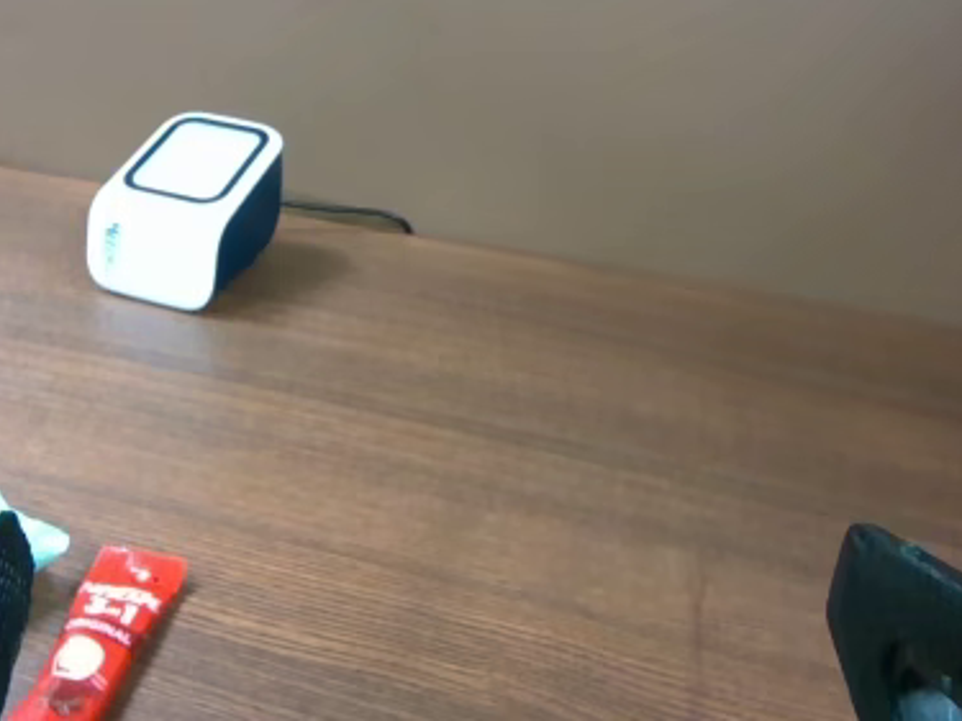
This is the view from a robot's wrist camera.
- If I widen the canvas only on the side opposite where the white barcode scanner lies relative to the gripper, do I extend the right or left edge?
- right
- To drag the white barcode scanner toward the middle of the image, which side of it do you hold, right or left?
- right
